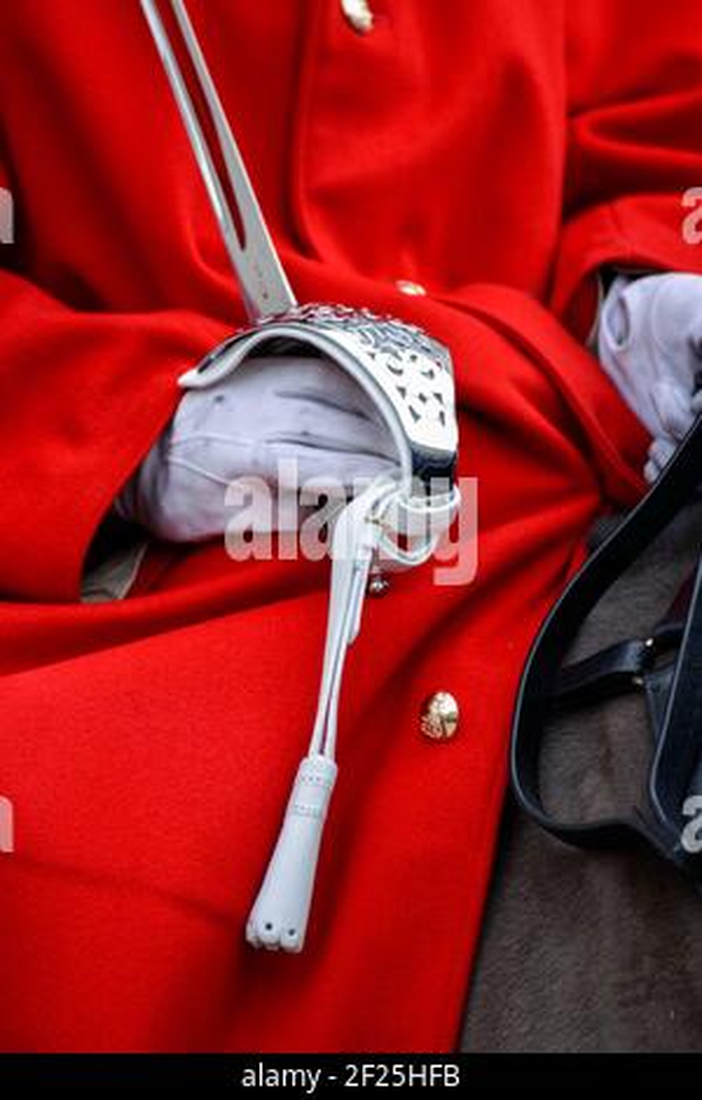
1. I want to know how far the ornate sword guard located at x=375, y=368 is from the camera. (Unit: mm) Answer in a sentence.
Measured from the camera, the ornate sword guard located at x=375, y=368 is 891 millimeters away.
